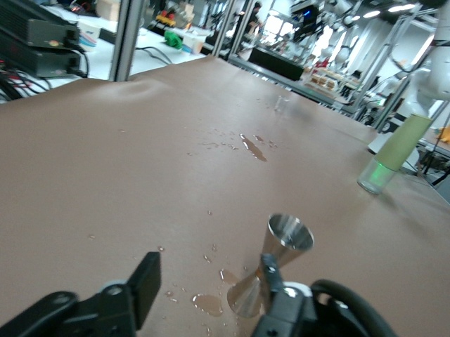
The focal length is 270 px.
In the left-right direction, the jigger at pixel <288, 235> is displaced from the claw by 7.0 centimetres to the right.
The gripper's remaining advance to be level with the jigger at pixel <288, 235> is 10.1 centimetres.
